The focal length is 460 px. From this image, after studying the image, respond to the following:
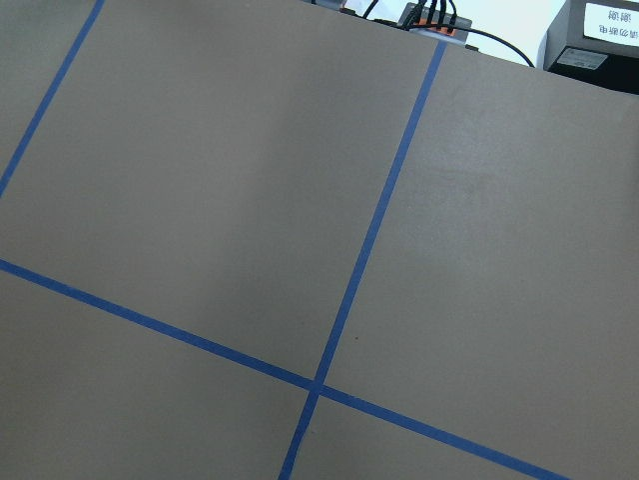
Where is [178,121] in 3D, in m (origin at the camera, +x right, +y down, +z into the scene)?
(-0.157, -0.130, 0.512)

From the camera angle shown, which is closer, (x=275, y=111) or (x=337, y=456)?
(x=337, y=456)

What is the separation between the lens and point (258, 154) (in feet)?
1.640

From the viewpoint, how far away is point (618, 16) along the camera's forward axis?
1.838ft

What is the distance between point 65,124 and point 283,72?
252 millimetres

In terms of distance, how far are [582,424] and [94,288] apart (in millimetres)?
492

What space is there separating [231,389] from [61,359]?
17.4cm

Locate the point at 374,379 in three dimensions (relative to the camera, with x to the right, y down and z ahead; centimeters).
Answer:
(5.3, 13.5, 44.1)

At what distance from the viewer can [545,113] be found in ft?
1.635

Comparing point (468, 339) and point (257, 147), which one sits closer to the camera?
point (468, 339)

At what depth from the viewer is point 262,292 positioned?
465 mm

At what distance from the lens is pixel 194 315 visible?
46.2cm

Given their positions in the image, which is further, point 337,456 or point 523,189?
point 523,189

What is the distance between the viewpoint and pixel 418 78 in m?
0.513

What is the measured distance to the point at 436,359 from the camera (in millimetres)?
444

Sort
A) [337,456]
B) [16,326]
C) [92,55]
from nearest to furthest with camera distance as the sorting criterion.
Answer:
[337,456]
[16,326]
[92,55]

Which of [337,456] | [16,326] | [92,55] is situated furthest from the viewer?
[92,55]

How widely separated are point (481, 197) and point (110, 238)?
15.39 inches

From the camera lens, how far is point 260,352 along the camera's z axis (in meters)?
0.451

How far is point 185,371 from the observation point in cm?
45.0

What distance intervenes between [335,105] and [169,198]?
0.208 m

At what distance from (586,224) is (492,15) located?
1.127 feet

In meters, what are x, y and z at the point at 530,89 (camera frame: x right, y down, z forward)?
(0.232, -0.163, 0.505)
